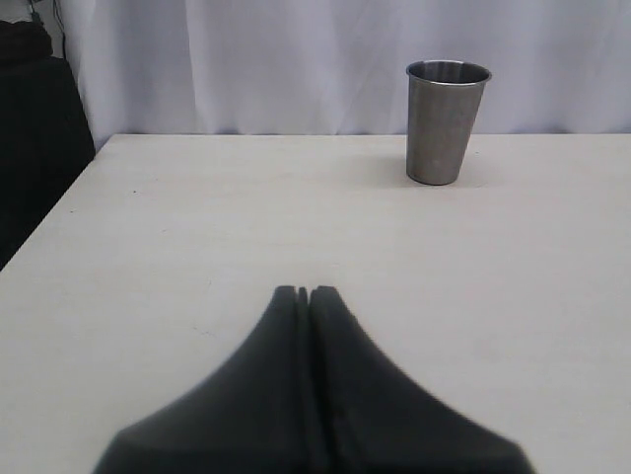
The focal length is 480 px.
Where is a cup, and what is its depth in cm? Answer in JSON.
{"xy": [446, 91], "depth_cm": 49.2}
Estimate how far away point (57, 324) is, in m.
0.376
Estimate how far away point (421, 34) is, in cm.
61.9
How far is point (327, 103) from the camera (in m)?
0.665
